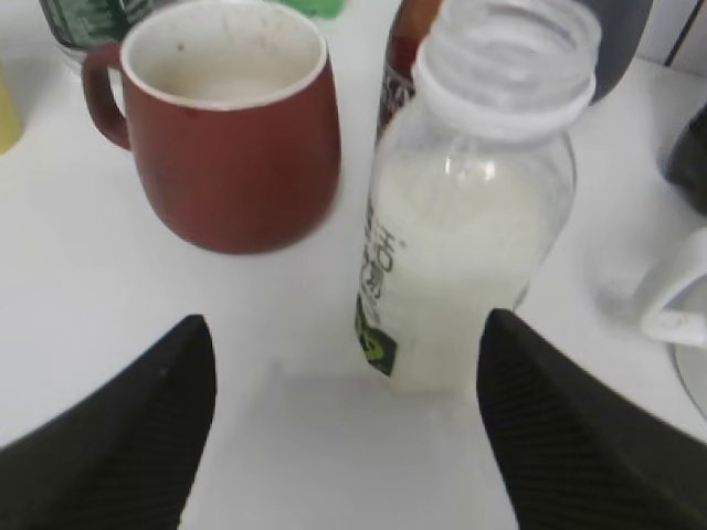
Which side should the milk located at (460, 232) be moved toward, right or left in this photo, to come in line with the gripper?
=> left
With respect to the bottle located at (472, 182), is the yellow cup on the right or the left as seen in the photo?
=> left
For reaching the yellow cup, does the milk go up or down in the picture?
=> up
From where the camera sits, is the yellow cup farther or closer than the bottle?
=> farther
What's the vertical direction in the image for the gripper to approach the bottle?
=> up
